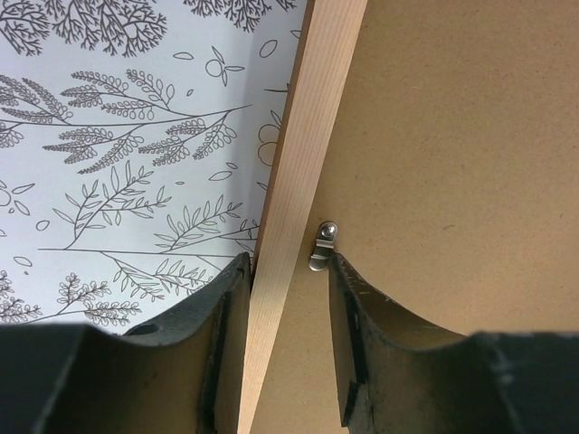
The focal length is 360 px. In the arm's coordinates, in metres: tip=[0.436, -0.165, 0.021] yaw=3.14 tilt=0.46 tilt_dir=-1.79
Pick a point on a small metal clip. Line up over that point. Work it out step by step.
Small metal clip: at (320, 257)
Where the gripper would land: (290, 264)
Error right in the picture ≈ 0.013 m
Error up in the picture ≈ 0.003 m
Picture right, in the arm's axes = (cos(yaw), sin(yaw)) = (cos(3.14), sin(3.14)) = (-1.000, 0.002)
Picture up, in the arm's axes = (-sin(yaw), cos(yaw)) = (-0.002, -1.000)
Move = error right * picture right + error up * picture up = 0.013 * (-1.000, 0.002) + 0.003 * (-0.002, -1.000) = (-0.013, -0.003) m
Goal = tip + move = (0.436, -0.165) + (-0.013, -0.003) = (0.423, -0.168) m
Length of the move = sqrt((-0.013)^2 + (-0.003)^2) = 0.013 m
Lined up before the move (within 0.02 m)? 0.013 < 0.02, so yes
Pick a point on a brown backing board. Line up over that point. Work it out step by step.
Brown backing board: at (449, 185)
Where the gripper would land: (290, 264)
Error right in the picture ≈ 0.064 m
Error up in the picture ≈ 0.033 m
Picture right, in the arm's axes = (cos(yaw), sin(yaw)) = (cos(3.14), sin(3.14)) = (-1.000, 0.002)
Picture up, in the arm's axes = (-sin(yaw), cos(yaw)) = (-0.002, -1.000)
Move = error right * picture right + error up * picture up = 0.064 * (-1.000, 0.002) + 0.033 * (-0.002, -1.000) = (-0.064, -0.033) m
Goal = tip + move = (0.436, -0.165) + (-0.064, -0.033) = (0.372, -0.198) m
Length of the move = sqrt((-0.064)^2 + (-0.033)^2) = 0.072 m
Lined up before the move (within 0.02 m)? 0.072 >= 0.02, so no
